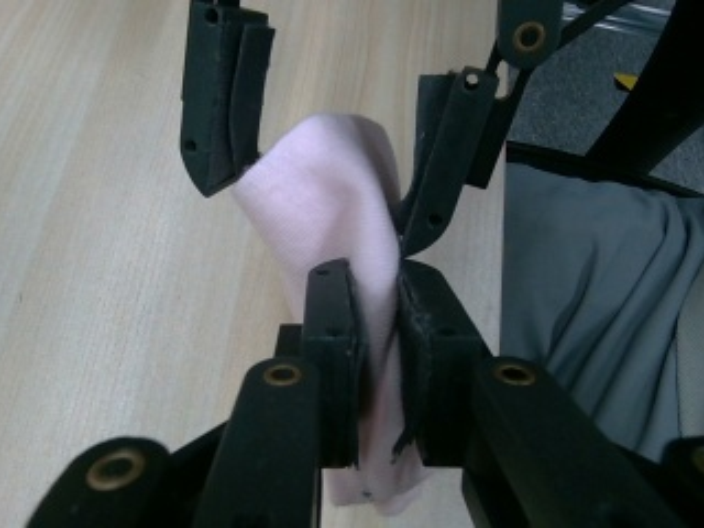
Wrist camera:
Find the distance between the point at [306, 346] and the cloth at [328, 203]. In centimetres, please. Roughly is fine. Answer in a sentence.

In the real scene, the point at [306, 346] and the cloth at [328, 203] are separated by 3 centimetres, point to point.

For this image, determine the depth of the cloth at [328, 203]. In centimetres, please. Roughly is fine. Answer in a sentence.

In this image, the depth of the cloth at [328, 203] is roughly 9 centimetres.

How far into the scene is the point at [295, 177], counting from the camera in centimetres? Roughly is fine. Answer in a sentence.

As far as I can tell, the point at [295, 177] is 9 centimetres from the camera.

